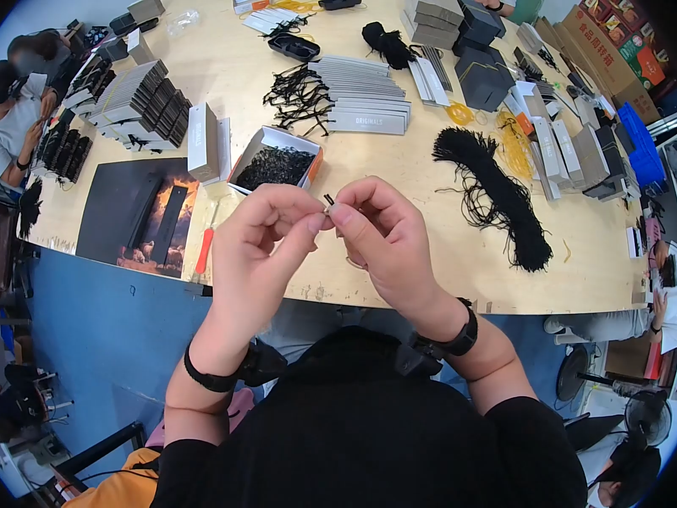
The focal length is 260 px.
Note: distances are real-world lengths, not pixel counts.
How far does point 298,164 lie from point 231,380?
295mm

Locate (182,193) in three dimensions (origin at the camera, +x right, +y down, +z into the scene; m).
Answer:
(-0.246, -0.096, 0.349)

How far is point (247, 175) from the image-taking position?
0.35 metres

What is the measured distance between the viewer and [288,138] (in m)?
0.36

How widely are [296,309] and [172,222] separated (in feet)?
0.92

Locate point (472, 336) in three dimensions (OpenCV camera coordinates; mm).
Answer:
(140, 85, 234)

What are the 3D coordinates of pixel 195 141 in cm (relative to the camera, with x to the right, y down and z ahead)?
(-20.5, -16.2, 30.9)

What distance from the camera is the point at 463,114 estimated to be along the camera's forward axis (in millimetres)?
406

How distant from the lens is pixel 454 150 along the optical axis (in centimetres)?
38.9

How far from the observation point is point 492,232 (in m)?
0.38

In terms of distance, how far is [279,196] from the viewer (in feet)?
0.53

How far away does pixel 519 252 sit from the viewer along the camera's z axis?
374 millimetres

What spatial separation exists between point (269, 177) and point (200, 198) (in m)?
0.11

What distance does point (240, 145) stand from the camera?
1.205 feet

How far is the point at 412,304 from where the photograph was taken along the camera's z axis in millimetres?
195

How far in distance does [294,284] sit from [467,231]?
27.5cm

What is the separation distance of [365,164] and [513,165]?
0.31 metres

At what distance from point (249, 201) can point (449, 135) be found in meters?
0.38
